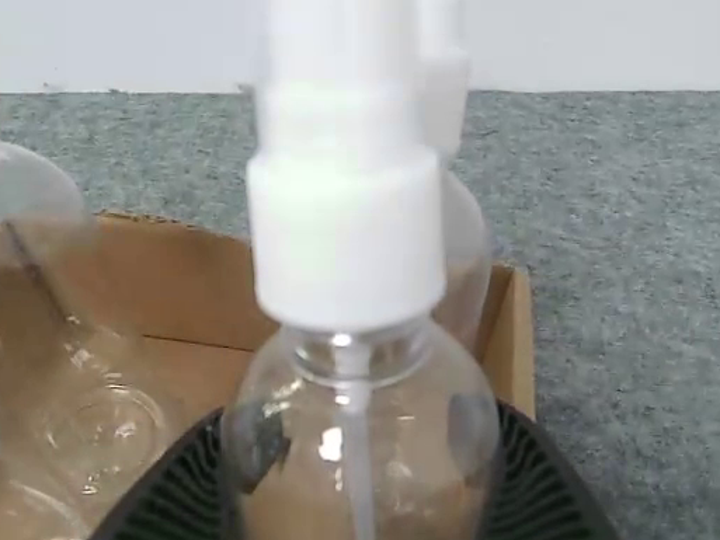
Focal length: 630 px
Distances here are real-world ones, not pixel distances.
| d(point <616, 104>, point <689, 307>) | 139 millimeters |
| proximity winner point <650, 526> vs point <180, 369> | point <650, 526> |
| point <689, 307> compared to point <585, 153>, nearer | point <689, 307> |
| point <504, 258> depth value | 244 millimeters |
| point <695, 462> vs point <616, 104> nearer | point <695, 462> |
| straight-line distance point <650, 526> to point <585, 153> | 179 millimeters |
